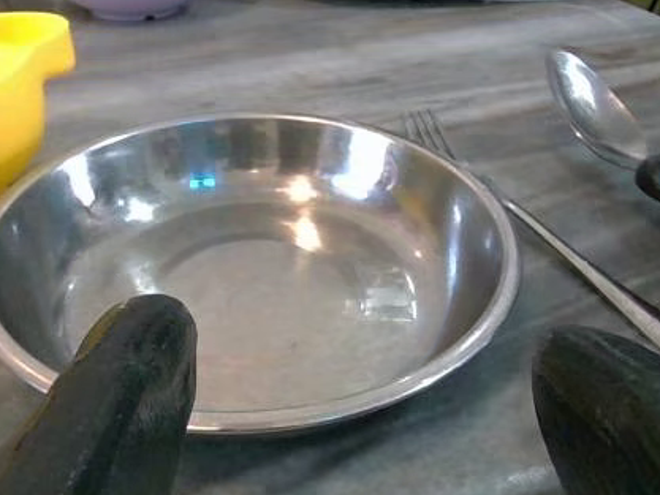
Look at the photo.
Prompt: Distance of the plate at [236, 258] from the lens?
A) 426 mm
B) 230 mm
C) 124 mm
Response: B)

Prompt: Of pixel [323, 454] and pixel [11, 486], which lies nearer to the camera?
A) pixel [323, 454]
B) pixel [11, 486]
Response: B)

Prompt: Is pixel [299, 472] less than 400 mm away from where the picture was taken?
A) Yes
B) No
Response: A)

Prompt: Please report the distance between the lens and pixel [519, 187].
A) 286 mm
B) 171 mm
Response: A)

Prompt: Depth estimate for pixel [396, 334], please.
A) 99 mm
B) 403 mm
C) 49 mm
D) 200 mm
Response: D)

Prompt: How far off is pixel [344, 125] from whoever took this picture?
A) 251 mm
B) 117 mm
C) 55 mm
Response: A)

